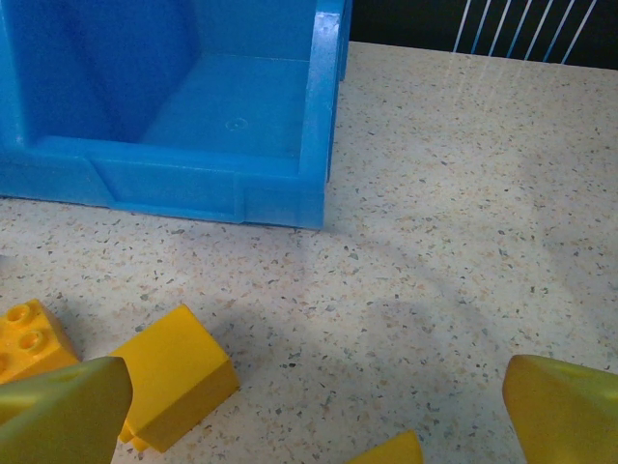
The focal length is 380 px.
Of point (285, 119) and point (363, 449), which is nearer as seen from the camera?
point (363, 449)

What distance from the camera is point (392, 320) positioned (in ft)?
0.602

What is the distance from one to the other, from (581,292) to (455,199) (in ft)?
0.278

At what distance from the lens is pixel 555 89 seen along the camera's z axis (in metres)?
0.335

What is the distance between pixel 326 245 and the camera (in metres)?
0.213

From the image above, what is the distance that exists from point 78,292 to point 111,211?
5.7 centimetres

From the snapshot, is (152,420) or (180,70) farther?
(180,70)

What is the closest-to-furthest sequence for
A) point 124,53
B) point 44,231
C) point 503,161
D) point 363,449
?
point 363,449
point 44,231
point 124,53
point 503,161

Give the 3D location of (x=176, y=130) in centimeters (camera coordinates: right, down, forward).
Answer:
(-9.9, -7.8, 27.6)

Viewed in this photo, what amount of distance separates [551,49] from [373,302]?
1.204ft

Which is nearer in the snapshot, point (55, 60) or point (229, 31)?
point (55, 60)

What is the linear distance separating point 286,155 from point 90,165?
0.400 ft

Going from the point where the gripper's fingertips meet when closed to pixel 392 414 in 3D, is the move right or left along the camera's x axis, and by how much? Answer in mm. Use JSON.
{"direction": "right", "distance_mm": 33}

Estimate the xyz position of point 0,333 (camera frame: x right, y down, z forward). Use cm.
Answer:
(-12.8, 4.0, 15.5)

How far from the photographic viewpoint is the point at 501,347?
6.90 inches

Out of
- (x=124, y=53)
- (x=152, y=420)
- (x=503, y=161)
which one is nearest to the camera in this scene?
(x=152, y=420)

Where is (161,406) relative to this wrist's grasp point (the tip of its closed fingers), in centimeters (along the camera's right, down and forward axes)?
(-5.1, 2.3, 3.3)

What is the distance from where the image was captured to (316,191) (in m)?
0.170

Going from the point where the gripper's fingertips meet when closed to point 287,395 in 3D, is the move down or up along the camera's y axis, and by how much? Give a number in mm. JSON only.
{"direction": "down", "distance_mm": 33}

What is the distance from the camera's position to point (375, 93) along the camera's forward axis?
1.059 ft

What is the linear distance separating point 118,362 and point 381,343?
119 millimetres

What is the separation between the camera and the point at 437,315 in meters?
0.186

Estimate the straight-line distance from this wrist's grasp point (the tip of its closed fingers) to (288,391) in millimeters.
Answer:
76

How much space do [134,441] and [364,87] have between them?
301 millimetres

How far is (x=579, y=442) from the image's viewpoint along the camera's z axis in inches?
2.72

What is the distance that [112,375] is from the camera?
8.7 cm

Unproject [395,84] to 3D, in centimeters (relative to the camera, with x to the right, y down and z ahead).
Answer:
(7.5, -13.4, 33.3)
